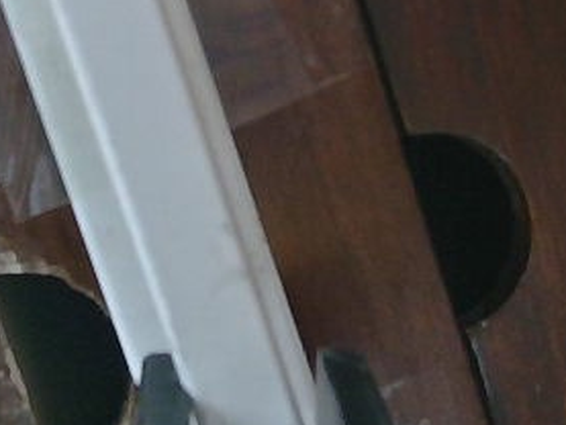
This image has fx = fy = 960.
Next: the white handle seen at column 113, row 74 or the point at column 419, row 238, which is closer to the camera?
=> The white handle seen at column 113, row 74.
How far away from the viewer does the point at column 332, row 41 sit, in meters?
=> Around 0.176 meters.
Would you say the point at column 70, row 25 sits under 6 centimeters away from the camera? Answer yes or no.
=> No.
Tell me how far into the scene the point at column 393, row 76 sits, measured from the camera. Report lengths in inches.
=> Around 7.1 inches.
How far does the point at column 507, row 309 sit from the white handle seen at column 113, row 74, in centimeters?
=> Around 9.4 centimeters.
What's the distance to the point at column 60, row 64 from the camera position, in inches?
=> Around 6.0 inches.
